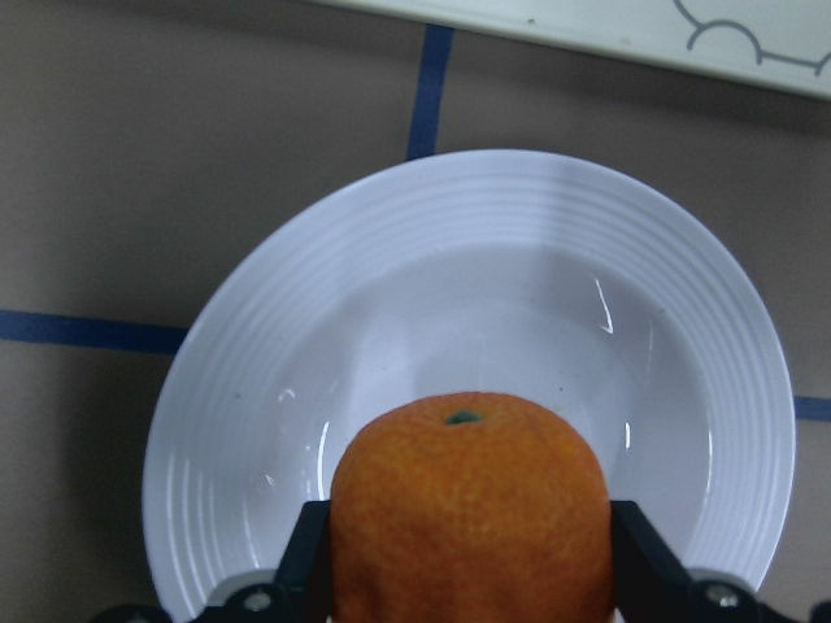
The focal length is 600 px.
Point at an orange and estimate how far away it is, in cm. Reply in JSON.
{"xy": [471, 512], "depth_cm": 13.0}
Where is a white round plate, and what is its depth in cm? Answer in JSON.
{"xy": [535, 275], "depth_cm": 20.6}
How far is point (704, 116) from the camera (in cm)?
23.0
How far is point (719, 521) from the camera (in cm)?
22.0
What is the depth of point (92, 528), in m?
0.214
